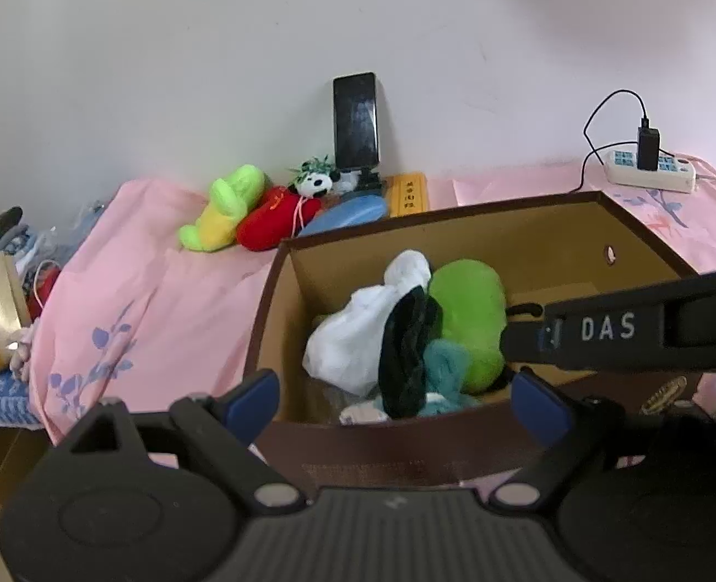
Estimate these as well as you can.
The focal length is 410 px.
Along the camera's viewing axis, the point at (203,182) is 733 millimetres out.
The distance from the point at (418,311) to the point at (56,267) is 683 millimetres.
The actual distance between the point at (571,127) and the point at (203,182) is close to 682 millimetres.
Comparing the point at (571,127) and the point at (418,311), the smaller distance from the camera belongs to the point at (418,311).
